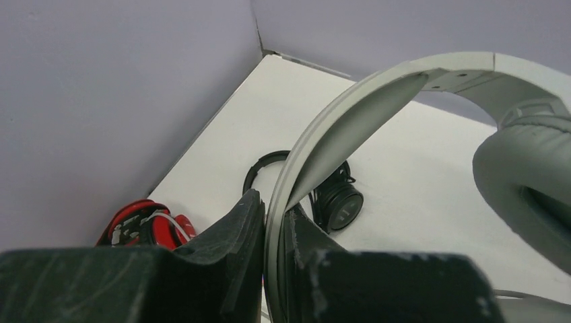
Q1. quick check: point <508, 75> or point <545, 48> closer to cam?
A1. Point <508, 75>, I think.

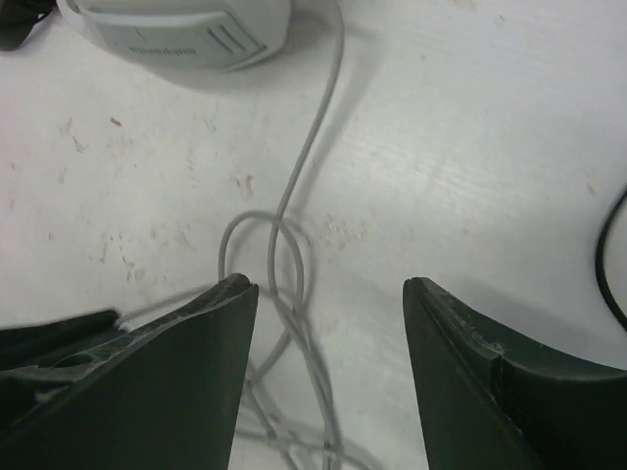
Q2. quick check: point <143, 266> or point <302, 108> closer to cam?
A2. Point <302, 108>, I think.

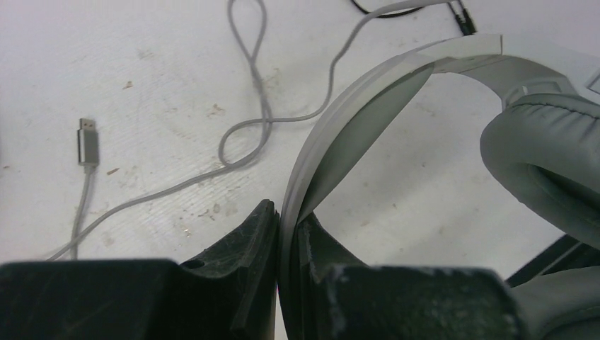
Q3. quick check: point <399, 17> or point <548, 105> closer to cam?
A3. Point <548, 105>, I think.

